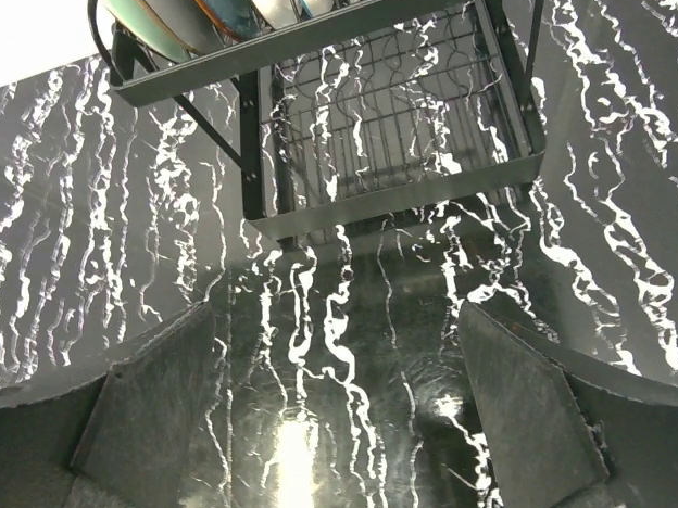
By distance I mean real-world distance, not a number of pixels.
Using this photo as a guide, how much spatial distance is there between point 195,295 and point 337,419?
0.211 m

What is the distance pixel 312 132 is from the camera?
1.668ft

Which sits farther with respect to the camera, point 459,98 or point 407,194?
point 459,98

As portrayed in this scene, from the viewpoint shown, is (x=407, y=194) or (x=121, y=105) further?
(x=121, y=105)

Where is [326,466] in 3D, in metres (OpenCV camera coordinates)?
(-0.011, 0.191, 0.380)

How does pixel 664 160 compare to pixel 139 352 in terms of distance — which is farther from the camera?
pixel 664 160

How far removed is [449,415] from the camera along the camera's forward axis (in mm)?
366

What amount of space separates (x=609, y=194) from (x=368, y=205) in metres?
0.223

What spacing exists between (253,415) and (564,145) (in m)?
0.405

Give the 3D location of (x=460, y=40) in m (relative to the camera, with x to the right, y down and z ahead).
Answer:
(0.142, -0.249, 0.495)

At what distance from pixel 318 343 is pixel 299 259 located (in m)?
0.093

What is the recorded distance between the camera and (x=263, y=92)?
0.553 metres

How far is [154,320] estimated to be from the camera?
1.581ft

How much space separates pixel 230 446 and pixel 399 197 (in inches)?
11.38

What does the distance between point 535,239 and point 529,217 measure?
23 mm

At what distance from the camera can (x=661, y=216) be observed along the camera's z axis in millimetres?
371

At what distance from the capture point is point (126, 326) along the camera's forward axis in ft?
1.608

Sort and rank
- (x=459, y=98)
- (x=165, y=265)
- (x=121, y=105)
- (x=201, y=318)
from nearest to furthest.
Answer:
(x=201, y=318) → (x=459, y=98) → (x=165, y=265) → (x=121, y=105)

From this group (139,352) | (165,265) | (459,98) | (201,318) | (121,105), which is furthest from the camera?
(121,105)

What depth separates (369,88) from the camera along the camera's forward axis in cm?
50.6

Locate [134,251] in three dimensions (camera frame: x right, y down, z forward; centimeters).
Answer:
(-25.3, -0.3, 52.3)

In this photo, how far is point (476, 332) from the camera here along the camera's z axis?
0.131 metres

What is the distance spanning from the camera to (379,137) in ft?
1.574
